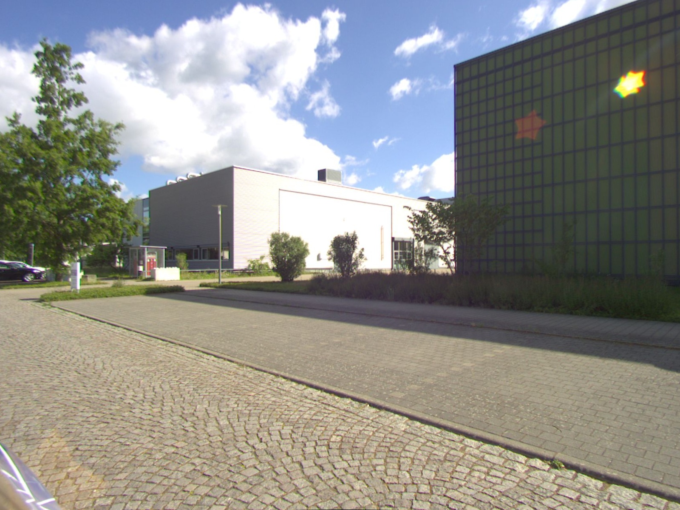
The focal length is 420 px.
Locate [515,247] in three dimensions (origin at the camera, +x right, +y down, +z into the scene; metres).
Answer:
(7.49, -0.29, 17.91)

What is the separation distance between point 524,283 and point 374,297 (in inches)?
191

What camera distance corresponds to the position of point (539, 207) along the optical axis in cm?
1731

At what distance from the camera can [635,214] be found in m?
15.0

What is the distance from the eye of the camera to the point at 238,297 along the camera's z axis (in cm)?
1532

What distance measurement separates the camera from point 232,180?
34432 millimetres

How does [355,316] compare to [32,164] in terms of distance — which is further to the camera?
[32,164]

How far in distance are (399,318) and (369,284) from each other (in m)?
5.00

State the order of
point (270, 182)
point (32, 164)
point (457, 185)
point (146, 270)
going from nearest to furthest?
point (457, 185) → point (32, 164) → point (146, 270) → point (270, 182)

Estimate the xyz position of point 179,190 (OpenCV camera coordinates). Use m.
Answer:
(-15.26, -6.03, 40.79)

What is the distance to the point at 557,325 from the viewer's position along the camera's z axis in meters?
7.89

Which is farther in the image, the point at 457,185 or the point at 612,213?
the point at 457,185

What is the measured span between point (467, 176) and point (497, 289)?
30.9 feet

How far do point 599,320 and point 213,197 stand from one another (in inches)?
1283

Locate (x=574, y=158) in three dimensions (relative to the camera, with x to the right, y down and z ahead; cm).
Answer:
(918, -366, 1640)

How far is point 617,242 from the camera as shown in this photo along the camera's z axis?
50.5ft

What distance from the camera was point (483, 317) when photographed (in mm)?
9257

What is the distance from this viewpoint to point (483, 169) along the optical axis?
19.1 meters

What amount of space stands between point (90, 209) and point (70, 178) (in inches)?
78.5

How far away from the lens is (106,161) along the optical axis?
24577 mm

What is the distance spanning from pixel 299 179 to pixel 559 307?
3116cm

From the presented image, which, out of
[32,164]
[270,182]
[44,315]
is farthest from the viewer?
[270,182]

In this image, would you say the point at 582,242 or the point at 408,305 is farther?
the point at 582,242
